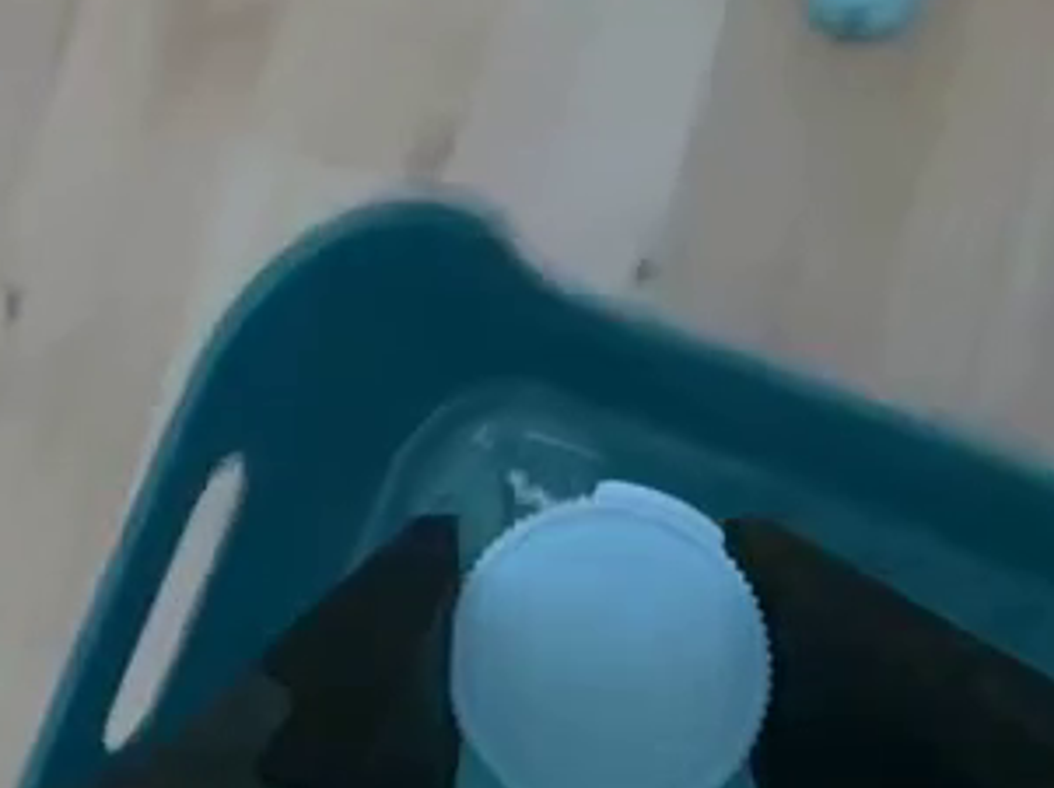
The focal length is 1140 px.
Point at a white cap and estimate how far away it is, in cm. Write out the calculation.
Location: (607, 656)
Opposite edges: (468, 735), (750, 594)
Apparent span = √((750 − 468)² + (735 − 594)²) = 315 px
True span ≈ 2.6 cm
Depth = focal length × true span / apparent span = 1140 × 2.6 / 315 = 9.4 cm
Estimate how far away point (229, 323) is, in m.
0.158
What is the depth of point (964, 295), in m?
0.225
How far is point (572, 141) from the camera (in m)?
0.238
